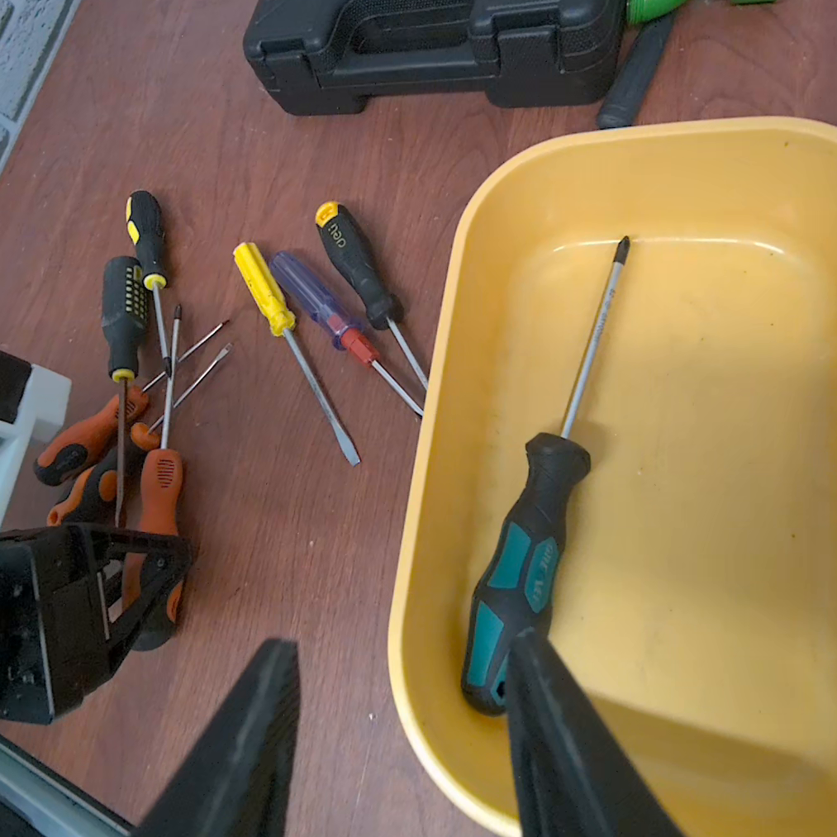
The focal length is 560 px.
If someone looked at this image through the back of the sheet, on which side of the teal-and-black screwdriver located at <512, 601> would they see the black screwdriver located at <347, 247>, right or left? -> right
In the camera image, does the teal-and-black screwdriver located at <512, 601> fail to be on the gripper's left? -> yes
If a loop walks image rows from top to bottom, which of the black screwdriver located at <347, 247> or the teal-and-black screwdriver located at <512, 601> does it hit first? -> the black screwdriver
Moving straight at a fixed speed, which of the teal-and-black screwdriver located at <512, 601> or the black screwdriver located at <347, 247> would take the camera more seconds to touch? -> the black screwdriver
